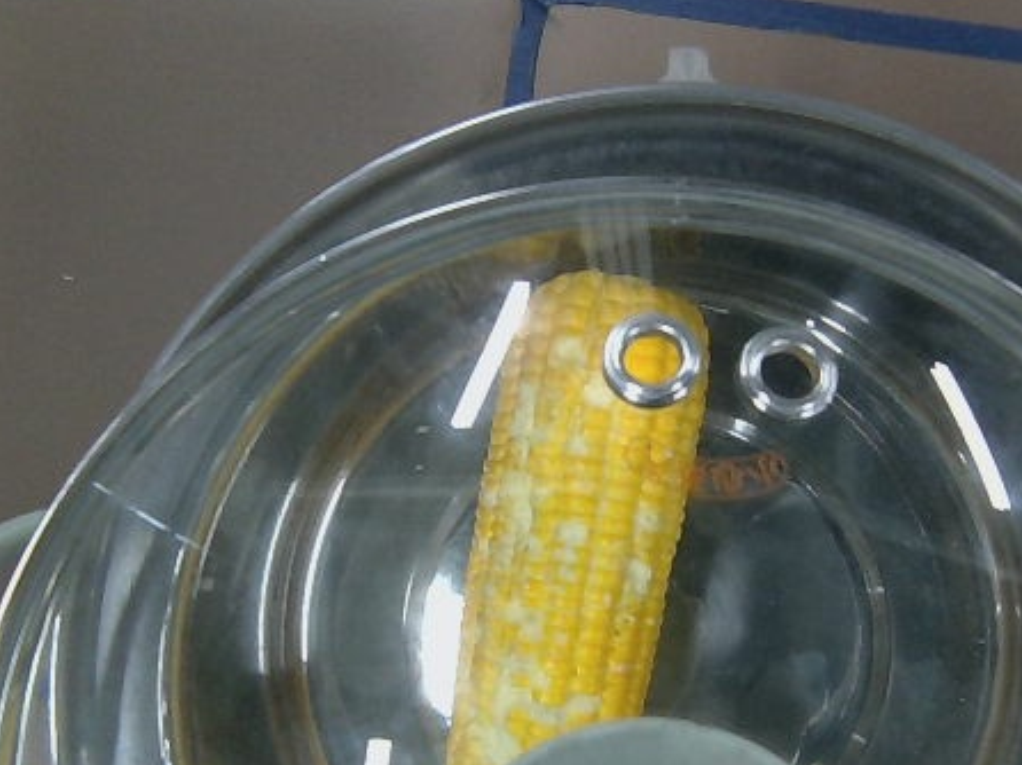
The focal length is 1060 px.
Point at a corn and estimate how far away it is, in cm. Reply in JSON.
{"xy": [583, 493], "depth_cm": 23.4}
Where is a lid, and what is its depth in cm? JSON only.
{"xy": [965, 585], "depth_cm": 25.7}
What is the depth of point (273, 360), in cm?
20.1
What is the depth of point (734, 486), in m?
0.26
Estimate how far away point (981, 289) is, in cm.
19.6
